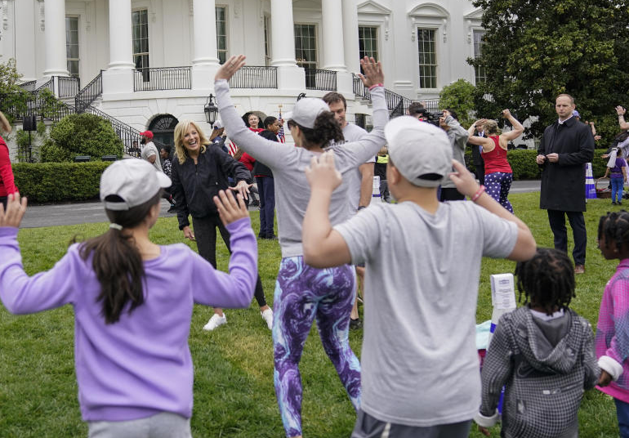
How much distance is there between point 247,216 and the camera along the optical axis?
277 centimetres

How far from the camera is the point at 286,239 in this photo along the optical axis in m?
3.87

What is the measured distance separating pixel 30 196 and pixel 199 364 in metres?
16.3

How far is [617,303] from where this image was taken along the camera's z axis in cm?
339

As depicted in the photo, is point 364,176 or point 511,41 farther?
point 511,41

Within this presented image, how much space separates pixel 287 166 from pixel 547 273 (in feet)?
4.91

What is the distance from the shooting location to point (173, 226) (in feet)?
41.4

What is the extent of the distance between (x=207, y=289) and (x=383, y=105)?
6.77 feet

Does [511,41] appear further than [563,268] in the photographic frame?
Yes

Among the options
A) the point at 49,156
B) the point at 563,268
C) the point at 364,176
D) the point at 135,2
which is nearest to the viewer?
the point at 563,268

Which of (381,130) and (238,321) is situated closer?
(381,130)

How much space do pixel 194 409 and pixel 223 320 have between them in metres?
1.99

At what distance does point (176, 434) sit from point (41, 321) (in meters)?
5.04

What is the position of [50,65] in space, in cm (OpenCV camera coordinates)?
(-989, -573, 2685)

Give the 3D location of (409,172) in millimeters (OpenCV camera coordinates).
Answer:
(329, -160, 2478)

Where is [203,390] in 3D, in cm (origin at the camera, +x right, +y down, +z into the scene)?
(-78, 121, 511)

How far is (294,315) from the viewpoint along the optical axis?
12.3 ft

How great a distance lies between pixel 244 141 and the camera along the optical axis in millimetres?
3775

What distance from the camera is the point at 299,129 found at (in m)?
3.79

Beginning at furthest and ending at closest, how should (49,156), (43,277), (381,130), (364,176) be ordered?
1. (49,156)
2. (364,176)
3. (381,130)
4. (43,277)

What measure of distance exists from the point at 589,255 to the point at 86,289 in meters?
8.10

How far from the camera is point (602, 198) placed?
1639cm

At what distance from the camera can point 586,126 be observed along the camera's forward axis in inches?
318
